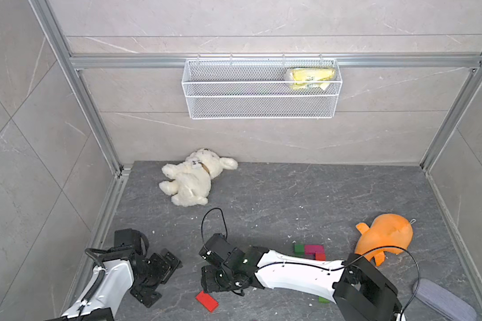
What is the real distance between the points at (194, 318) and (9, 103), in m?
0.685
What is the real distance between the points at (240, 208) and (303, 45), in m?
0.542
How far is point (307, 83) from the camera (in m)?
0.885
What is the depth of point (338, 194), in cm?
115.3
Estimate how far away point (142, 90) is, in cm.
103.0
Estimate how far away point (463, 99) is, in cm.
102.3
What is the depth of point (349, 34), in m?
0.894
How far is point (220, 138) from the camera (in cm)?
118.0
